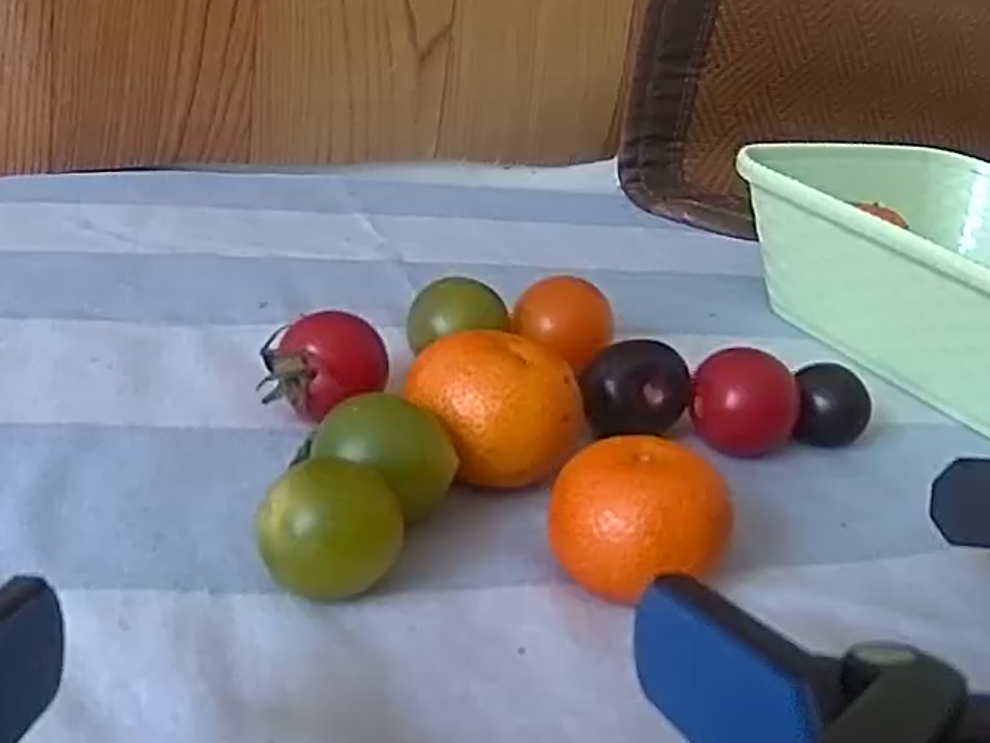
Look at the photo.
Q1. The green tomato near <332, 518> sits toward which compass direction, west or east, if this photo was taken with the camera level and looking south?
A: west
B: east
A1. B

Q2. Which way, left or right, should you tell someone standing behind the camera and facing the same way to turn so the green tomato near <332, 518> is straight ahead?
A: right
B: left
A2. B

